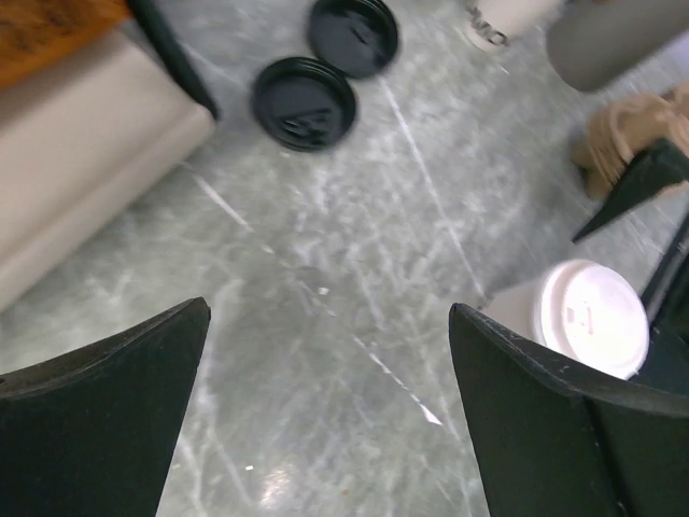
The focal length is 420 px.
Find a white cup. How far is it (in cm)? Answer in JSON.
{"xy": [579, 311], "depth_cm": 27.8}
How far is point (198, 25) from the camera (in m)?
0.364
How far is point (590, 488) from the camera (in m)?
0.067
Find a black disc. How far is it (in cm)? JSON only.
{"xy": [305, 101], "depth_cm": 37.4}
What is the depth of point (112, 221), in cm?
31.0
